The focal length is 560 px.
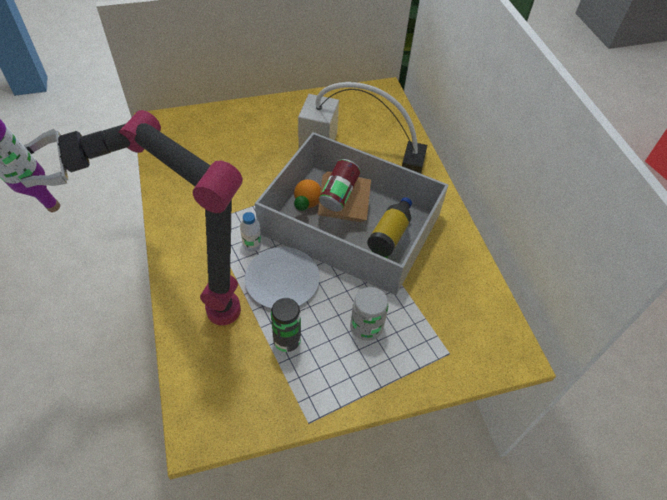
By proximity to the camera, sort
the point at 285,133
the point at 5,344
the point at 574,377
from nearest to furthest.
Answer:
the point at 574,377
the point at 285,133
the point at 5,344

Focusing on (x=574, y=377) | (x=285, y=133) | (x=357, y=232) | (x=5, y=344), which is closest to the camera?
(x=574, y=377)

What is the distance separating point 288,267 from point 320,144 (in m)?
0.374

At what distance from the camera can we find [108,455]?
173.7 centimetres

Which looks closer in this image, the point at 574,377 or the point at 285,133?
the point at 574,377

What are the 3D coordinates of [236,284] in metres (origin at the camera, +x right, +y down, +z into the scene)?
(-0.220, 0.078, 1.272)

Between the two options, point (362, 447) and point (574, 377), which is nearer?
point (574, 377)

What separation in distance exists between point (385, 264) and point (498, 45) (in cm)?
58.9

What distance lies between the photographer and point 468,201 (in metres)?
1.658

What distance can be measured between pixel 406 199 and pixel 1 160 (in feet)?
2.998

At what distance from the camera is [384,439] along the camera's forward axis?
1802mm

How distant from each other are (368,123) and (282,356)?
32.80 inches

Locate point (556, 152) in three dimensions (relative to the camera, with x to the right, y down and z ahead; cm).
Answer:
(47.6, -20.7, 119.7)

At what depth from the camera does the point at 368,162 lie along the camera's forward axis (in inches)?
60.04

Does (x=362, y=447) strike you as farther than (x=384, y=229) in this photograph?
Yes

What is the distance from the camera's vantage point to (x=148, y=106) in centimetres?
174.2

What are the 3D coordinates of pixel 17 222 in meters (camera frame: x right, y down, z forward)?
(-1.274, -0.109, 2.259)

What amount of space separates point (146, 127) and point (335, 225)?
0.561 meters

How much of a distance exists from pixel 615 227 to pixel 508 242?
0.419 meters

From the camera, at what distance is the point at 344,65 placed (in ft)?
5.956

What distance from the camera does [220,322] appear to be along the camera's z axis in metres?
1.303

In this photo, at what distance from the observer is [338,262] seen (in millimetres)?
1403

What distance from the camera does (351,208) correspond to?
146.0 centimetres
